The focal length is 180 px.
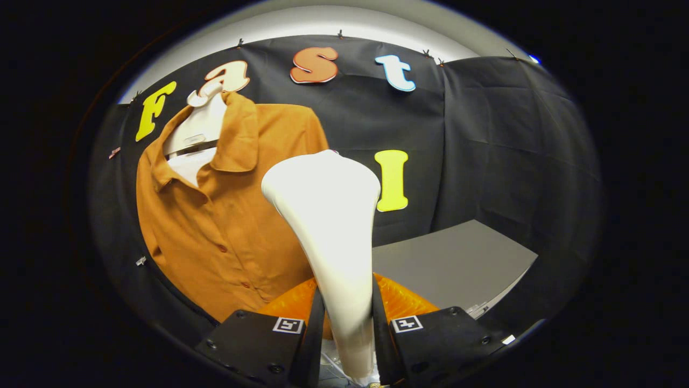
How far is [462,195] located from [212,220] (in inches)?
41.44

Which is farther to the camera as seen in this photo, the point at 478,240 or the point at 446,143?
the point at 446,143

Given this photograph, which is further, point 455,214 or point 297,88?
point 455,214

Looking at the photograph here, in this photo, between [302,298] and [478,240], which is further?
[478,240]

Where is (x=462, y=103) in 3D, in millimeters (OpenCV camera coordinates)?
(643, -638, 689)

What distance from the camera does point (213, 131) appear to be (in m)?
0.19

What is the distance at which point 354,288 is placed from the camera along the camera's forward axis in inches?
4.00

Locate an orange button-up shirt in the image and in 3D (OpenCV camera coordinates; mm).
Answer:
[216, 226], at (-209, 46, 219)

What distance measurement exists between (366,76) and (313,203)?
79.8 cm

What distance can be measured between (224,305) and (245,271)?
150 mm

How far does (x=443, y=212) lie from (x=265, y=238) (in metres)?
0.98

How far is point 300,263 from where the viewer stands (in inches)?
10.73

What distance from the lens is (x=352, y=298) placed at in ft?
0.33

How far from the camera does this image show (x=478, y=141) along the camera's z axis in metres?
0.69

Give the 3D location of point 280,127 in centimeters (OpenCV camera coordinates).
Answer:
(-10.3, -12.7, 22.9)

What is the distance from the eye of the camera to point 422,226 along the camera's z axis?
96.9cm

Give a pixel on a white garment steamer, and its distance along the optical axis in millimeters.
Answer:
(333,226), 108 millimeters

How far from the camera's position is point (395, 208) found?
33.53 inches

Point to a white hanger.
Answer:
(202, 124)

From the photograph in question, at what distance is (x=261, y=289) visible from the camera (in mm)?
262
